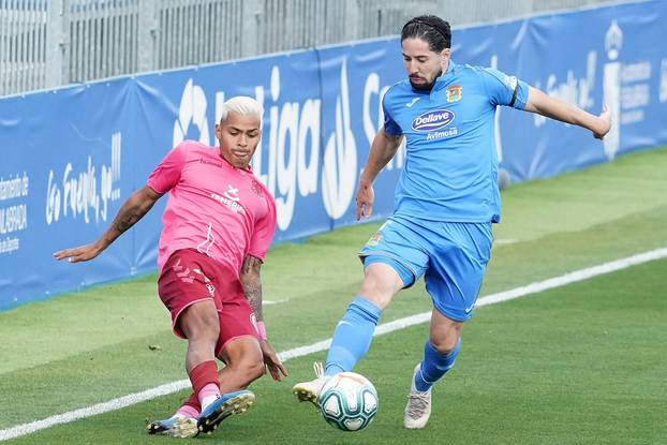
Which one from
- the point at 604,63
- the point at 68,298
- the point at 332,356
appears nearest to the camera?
the point at 332,356

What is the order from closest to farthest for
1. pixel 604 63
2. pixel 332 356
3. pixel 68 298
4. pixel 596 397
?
pixel 332 356
pixel 596 397
pixel 68 298
pixel 604 63

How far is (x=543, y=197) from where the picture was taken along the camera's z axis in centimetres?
3925

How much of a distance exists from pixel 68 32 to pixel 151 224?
2.20 meters

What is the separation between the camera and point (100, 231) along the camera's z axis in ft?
91.6

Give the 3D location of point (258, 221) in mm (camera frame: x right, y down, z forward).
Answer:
(-383, -6, 18391)

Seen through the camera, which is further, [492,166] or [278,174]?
[278,174]

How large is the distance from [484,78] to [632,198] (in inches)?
843

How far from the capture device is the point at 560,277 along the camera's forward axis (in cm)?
2942

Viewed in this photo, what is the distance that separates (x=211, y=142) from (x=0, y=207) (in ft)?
18.3

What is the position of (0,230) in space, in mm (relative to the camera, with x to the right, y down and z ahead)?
(-2344, 53, 25187)

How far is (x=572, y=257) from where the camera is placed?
31531mm

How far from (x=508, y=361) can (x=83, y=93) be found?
6.12 metres

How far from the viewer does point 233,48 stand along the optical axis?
3228 centimetres

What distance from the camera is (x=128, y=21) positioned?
95.3ft

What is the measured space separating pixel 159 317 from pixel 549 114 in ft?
27.1

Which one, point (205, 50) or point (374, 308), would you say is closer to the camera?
point (374, 308)

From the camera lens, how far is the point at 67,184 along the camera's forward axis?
2689 cm

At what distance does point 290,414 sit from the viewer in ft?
62.2

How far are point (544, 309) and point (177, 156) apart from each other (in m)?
8.52

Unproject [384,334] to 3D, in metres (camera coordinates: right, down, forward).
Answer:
(0.35, 0.76, 24.48)

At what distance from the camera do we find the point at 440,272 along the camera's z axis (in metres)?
17.7

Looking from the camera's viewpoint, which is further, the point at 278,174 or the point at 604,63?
the point at 604,63
